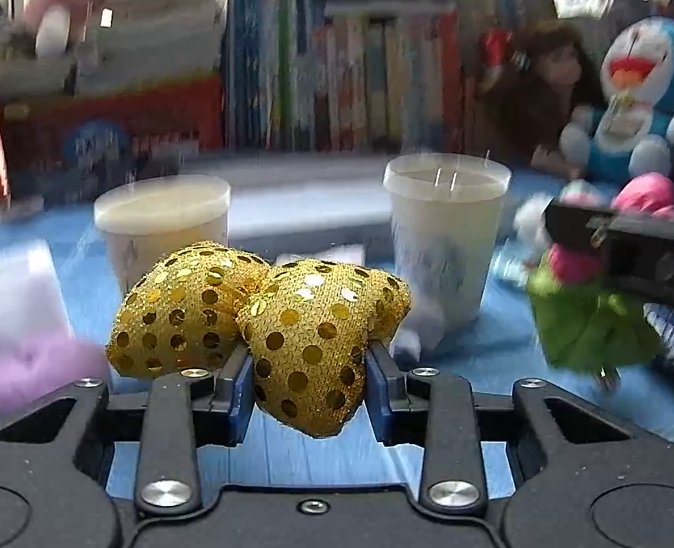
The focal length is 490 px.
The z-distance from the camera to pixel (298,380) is 4.8 in.
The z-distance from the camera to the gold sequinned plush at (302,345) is 4.9 in.
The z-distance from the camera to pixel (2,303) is 9.5 in.
